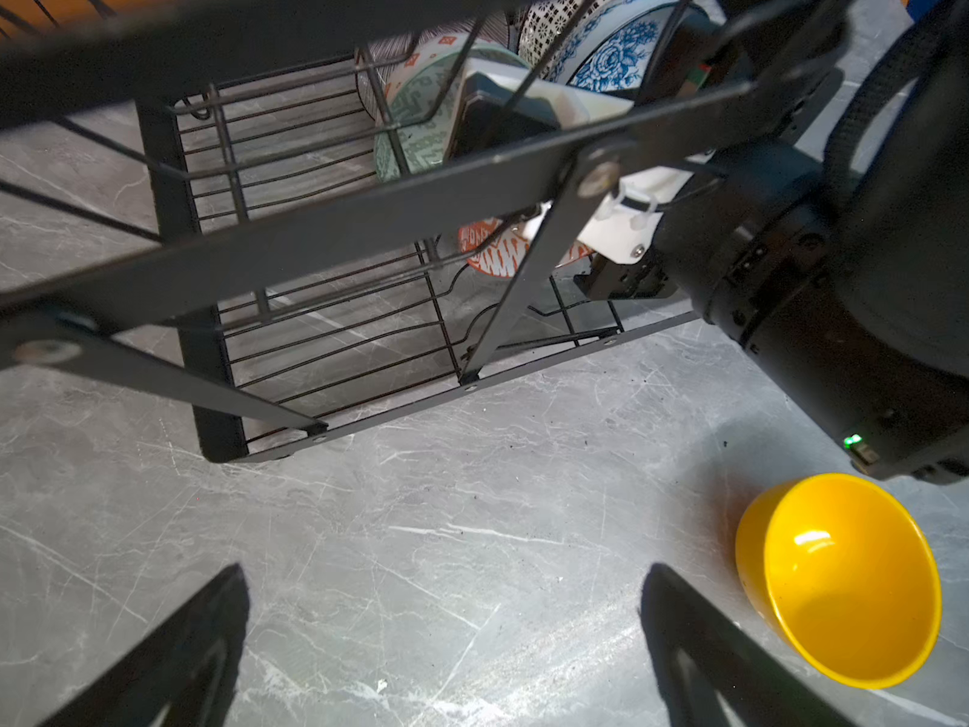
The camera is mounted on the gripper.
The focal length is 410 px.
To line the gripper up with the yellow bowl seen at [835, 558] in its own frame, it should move 0.271 meters to the right and 0.157 meters down.
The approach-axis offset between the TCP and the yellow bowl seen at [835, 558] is 0.129 meters.
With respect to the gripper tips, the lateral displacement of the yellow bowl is 0.271 meters to the right.
